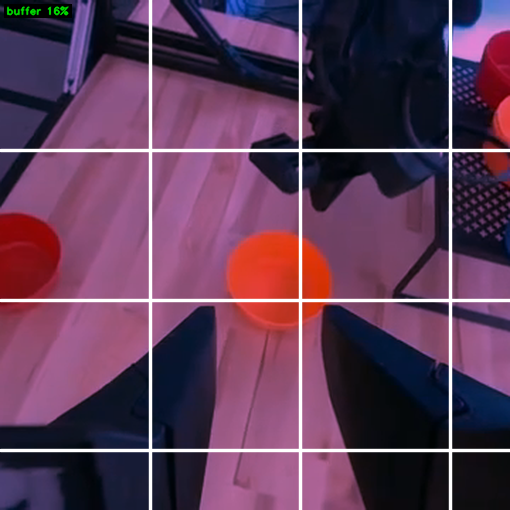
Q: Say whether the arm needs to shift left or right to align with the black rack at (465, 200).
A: right
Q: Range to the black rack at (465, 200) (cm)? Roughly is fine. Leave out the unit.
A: 48
